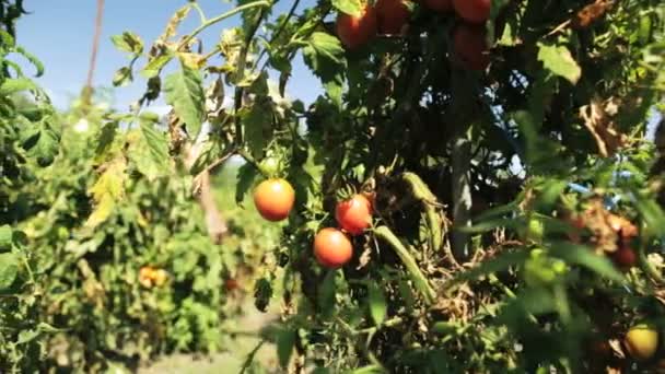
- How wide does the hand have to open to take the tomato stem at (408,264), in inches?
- 0.5in
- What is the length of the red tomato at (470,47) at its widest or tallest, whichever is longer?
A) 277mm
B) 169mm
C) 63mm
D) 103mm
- C
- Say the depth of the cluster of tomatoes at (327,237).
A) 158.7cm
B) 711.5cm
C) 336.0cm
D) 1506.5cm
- A
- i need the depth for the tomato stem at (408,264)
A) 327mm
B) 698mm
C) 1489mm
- C
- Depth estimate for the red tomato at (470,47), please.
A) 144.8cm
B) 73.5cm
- A
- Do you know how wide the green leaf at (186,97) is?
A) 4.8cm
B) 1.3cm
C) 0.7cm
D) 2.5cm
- A
